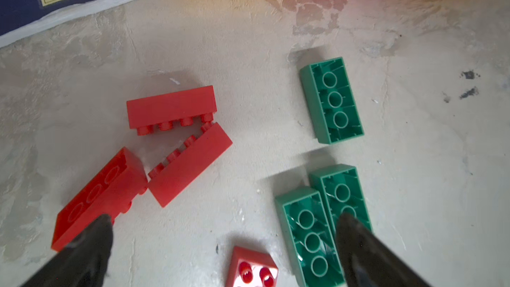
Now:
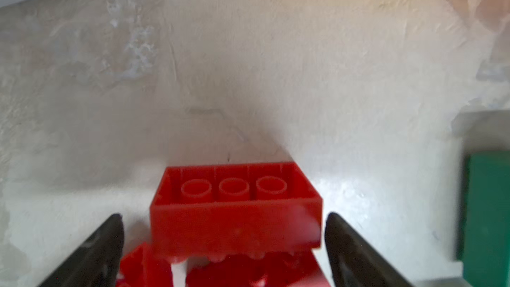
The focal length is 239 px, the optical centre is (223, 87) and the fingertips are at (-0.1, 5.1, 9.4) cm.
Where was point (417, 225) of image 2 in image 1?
[288, 119]
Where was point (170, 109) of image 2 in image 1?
[134, 72]
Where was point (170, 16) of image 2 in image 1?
[130, 26]
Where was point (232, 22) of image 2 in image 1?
[162, 24]
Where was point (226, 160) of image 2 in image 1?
[169, 96]
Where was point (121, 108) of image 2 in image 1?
[106, 76]
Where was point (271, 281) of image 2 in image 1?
[192, 138]
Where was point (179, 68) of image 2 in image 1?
[137, 50]
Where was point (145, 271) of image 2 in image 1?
[126, 157]
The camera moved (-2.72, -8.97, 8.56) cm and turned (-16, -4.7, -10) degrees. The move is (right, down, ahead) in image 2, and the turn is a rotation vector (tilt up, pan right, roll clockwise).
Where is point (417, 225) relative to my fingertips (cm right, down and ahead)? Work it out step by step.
Same point in image 1: (288, 119)
Lens distortion: small
Corrected for the turn = (288, 119) rotated by (16, 4.7, 10) degrees = (308, 65)
Disparity in y = 65 - 225 = -160 px
Pixels from centre = 65 - 87 = -22 px
Depth = (focal length * move down - pixels from centre * move ahead) / disparity = (239 * (-8.97) - (-22) * 8.56) / (-160) = (-2143.83 - (-188.32)) / (-160) = -1955.51 / (-160) = 12.2 cm
Right of the camera ≈ 10.0 cm
Down from the camera ≈ 6.6 cm
Offset = (right, down, depth) - fingertips = (10.0, 6.6, 12.2) - (-0.1, 5.1, 9.4) = (10.1, 1.5, 2.8) cm
Between the fingers? no
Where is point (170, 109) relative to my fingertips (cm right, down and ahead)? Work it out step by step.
Same point in image 1: (134, 72)
Lens distortion: small
Corrected for the turn = (134, 72) rotated by (16, 4.7, 10) degrees = (161, -11)
Disparity in y = -11 - 109 = -120 px
Pixels from centre = -11 - 87 = -98 px
Depth = (focal length * move down - pixels from centre * move ahead) / disparity = (239 * (-8.97) - (-98) * 8.56) / (-120) = (-2143.83 - (-838.88)) / (-120) = -1304.95 / (-120) = 10.9 cm
Right of the camera = (x - centre x) * depth / focal length = (170 - 223) * 10.9 / 239 = -2.4 cm
Down from the camera = (y - centre y) * depth / focal length = (109 - 87) * 10.9 / 239 = 1.0 cm
Offset = (right, down, depth) - fingertips = (-2.4, 1.0, 10.9) - (-0.1, 5.1, 9.4) = (-2.3, -4.1, 1.5) cm
Between the fingers? no
